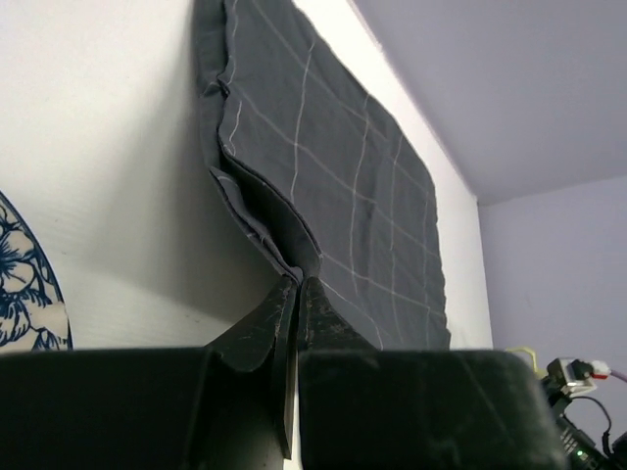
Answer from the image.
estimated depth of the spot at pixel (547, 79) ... 62.9 cm
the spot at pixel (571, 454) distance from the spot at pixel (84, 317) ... 49.8 cm
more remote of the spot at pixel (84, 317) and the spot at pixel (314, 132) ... the spot at pixel (314, 132)
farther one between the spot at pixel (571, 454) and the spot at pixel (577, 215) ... the spot at pixel (577, 215)
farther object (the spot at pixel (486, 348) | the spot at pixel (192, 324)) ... the spot at pixel (486, 348)
